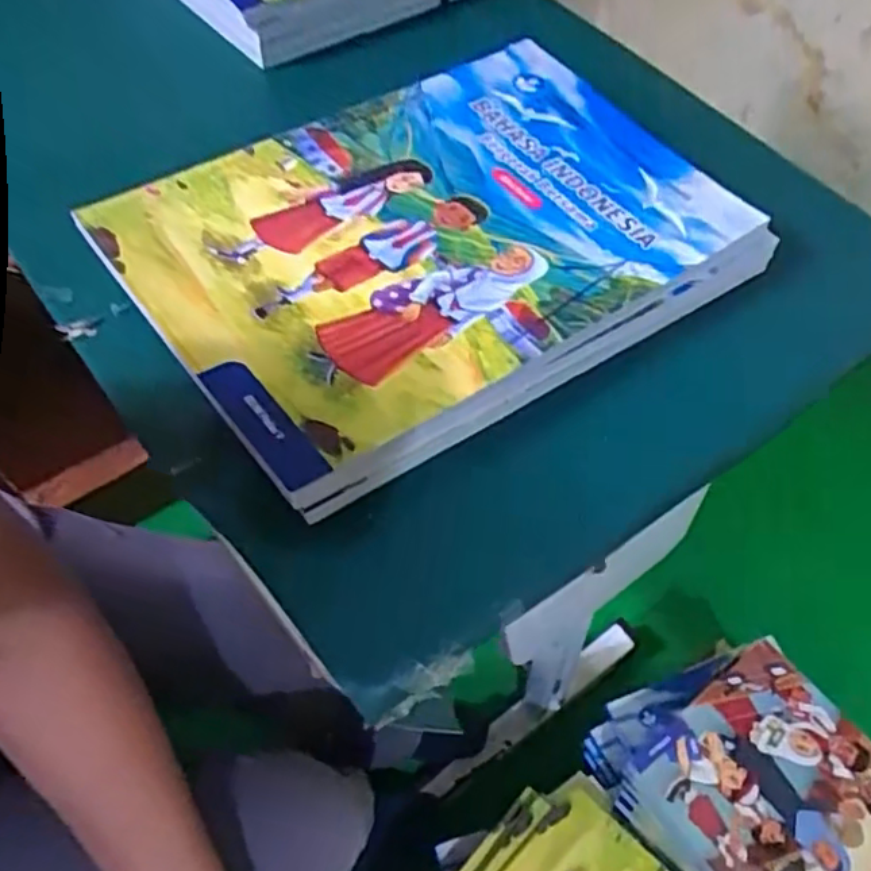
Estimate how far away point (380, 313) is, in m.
0.40
